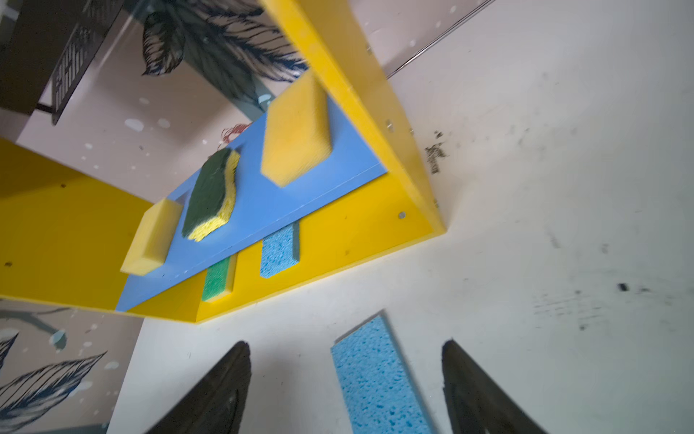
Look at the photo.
In an image editor, if I drag the gripper horizontally until it overlaps the green sponge located at (213,196), which direction, right or left, do I drag? Answer in JSON.
Answer: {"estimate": "left"}
From which side of the photo should a sideways-moving cover start so that the blue sponge located at (384,405) stays visible longer than the green sponge located at (213,196), left or right? Answer in JSON.
Answer: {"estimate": "left"}
